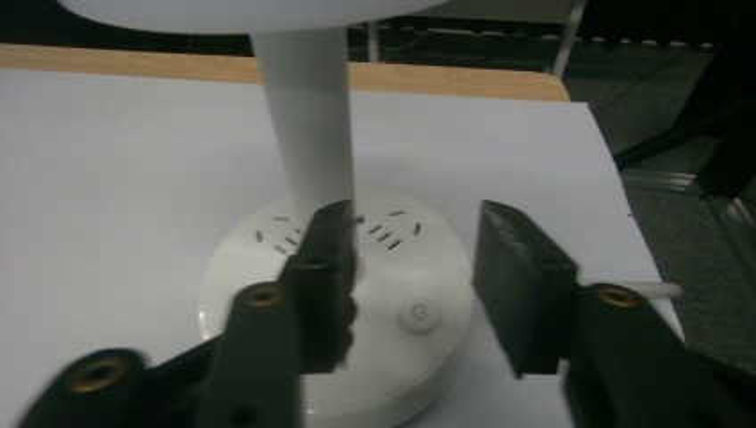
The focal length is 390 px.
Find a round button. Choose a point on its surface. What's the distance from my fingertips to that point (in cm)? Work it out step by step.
Where the fingertips would meet: at (408, 236), depth ≈ 11.2 cm
Round button: at (421, 309), depth ≈ 15.1 cm
Ahead = object depth − fingertip depth = 15.1 − 11.2 = 3.9 cm
Right of the fingertips ≈ 0.8 cm
Down from the fingertips ≈ 3.1 cm
Total distance = √(ahead² + right² + down²) = √(3.9² + 0.8² + 3.1²) = 5.0 cm
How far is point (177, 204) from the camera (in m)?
0.24
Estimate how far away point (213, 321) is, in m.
0.15
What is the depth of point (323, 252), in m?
0.08
